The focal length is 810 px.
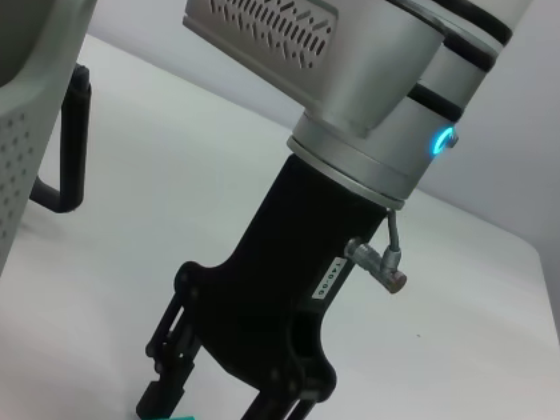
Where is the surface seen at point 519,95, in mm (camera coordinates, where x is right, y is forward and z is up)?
(247, 865, 119)

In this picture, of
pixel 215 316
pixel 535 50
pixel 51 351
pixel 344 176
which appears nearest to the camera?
pixel 344 176

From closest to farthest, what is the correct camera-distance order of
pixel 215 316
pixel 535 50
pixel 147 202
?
pixel 215 316, pixel 147 202, pixel 535 50

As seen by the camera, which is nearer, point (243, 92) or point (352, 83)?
point (352, 83)

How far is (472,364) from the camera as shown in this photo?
23.22 inches

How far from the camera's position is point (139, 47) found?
947mm

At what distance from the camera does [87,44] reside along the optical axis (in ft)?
2.944

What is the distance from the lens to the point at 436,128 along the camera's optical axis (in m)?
0.294

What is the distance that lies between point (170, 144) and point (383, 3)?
488mm

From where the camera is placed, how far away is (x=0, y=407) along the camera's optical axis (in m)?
0.360

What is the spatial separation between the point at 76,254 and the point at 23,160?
190 millimetres

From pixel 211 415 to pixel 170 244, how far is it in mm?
170

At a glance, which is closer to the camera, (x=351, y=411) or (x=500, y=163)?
(x=351, y=411)

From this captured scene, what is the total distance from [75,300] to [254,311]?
0.169 m

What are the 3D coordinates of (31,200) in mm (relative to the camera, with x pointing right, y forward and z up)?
(-166, 535, 6)

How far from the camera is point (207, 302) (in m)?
0.335

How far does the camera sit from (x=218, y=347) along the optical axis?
1.092ft

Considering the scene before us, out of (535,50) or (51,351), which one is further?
(535,50)

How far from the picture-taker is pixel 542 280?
0.810m

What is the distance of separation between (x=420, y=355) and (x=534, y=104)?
0.398 m

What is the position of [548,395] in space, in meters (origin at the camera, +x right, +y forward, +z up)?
(0.190, 0.597, -0.132)

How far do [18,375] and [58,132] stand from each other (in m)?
0.292

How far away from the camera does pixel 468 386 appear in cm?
55.9
